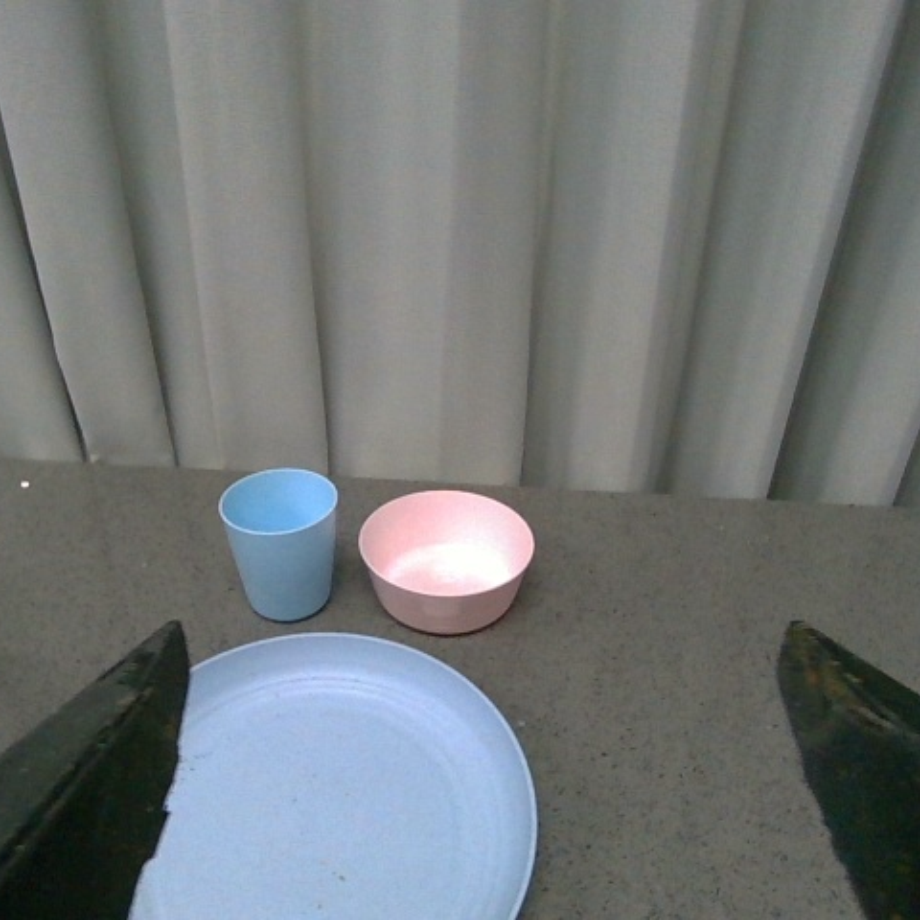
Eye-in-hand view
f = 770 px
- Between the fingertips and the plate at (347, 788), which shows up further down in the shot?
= the plate at (347, 788)
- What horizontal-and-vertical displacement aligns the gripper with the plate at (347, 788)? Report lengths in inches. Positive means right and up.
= [-1.5, -10.7]
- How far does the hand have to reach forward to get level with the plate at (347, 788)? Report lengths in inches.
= 7.2
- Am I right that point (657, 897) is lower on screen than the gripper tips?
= yes
